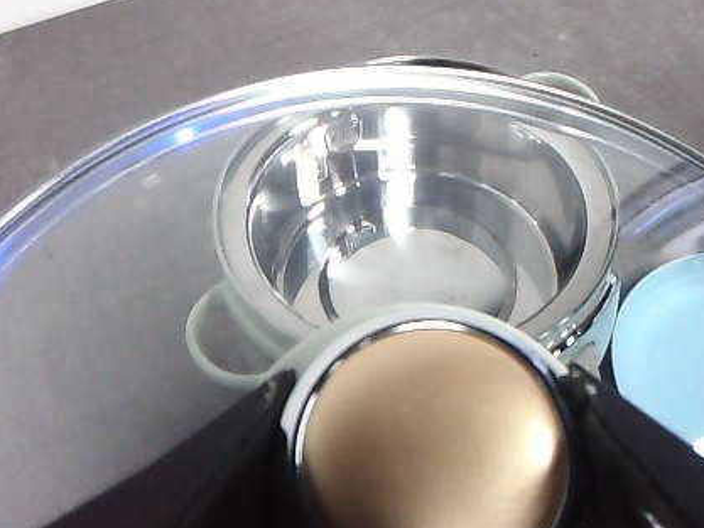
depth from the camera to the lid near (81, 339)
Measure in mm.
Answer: About 563 millimeters.
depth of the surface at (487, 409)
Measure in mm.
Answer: About 105 millimeters.
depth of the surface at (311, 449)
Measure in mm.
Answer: About 105 millimeters.
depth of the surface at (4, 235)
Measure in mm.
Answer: About 166 millimeters.
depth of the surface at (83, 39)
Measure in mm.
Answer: About 779 millimeters.
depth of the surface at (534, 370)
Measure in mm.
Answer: About 109 millimeters.
